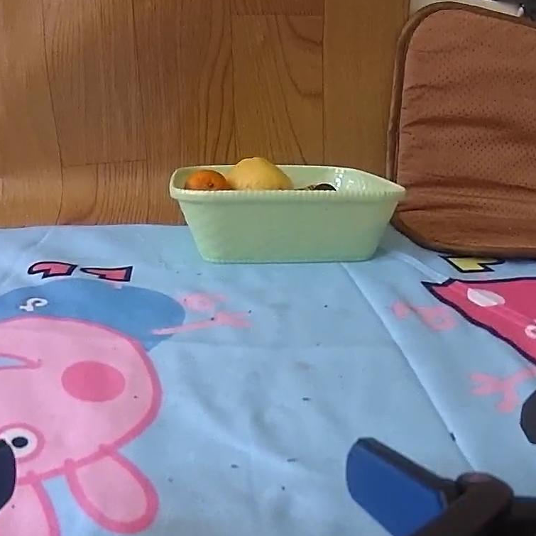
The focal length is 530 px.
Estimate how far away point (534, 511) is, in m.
0.077
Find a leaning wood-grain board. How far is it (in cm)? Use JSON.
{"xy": [76, 25], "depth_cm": 43.1}
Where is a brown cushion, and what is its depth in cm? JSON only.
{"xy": [523, 146], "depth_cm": 45.6}
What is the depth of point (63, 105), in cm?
47.6
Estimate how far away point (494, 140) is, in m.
0.457
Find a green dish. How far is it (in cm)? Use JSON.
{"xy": [289, 221], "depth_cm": 34.5}
